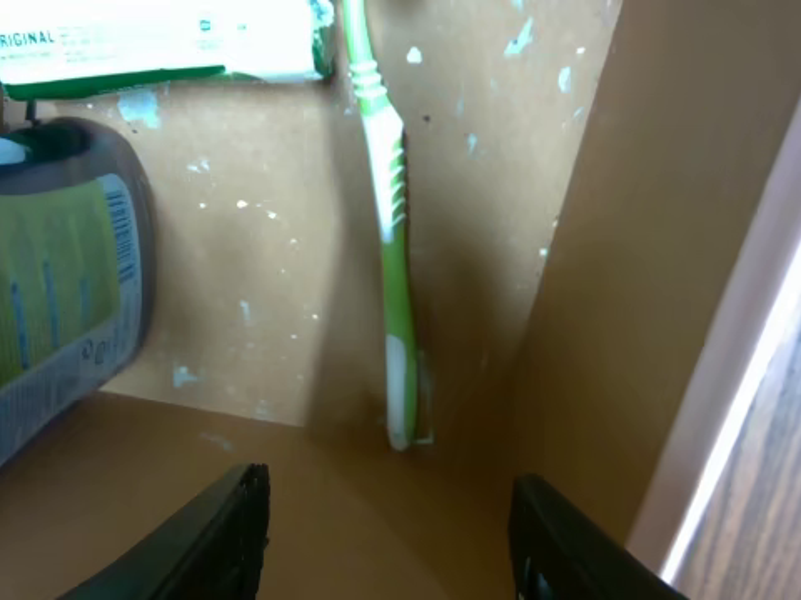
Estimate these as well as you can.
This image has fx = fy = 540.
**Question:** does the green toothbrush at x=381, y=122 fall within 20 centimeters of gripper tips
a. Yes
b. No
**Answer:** a.

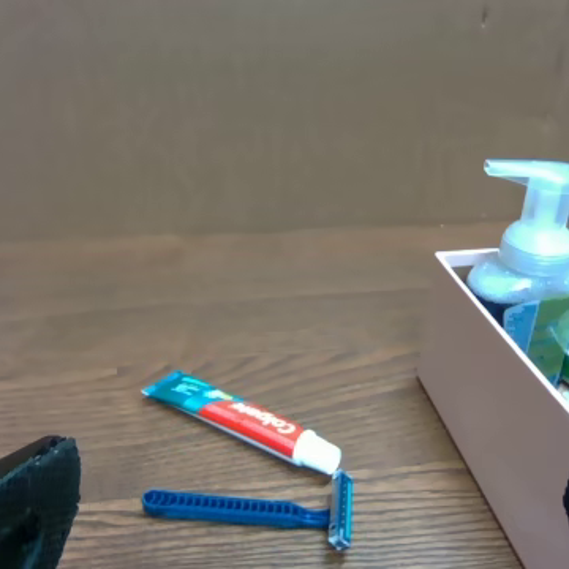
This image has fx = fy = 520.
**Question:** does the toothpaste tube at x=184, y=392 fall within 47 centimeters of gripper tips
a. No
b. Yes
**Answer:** b.

